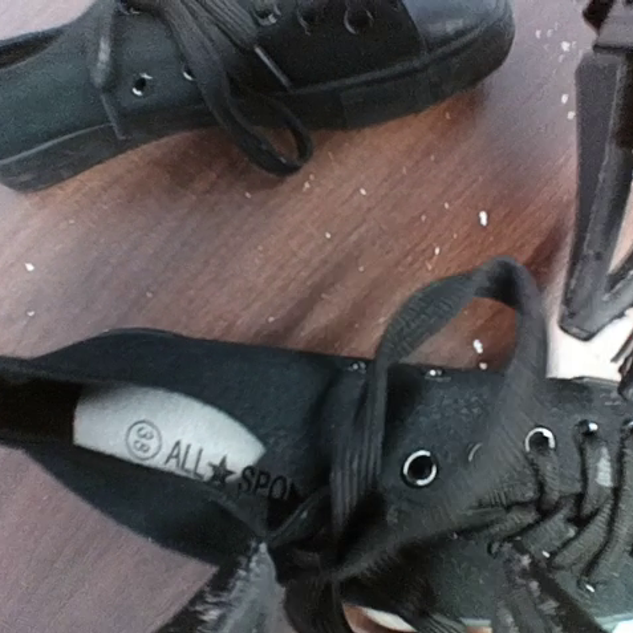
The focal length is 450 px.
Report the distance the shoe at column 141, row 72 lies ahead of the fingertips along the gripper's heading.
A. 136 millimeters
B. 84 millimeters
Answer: B
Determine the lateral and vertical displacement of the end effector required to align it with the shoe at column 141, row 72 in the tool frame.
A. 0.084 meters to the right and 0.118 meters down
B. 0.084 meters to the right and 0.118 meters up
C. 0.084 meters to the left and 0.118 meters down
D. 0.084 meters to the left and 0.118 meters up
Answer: D
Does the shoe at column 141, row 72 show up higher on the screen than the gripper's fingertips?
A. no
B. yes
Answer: B
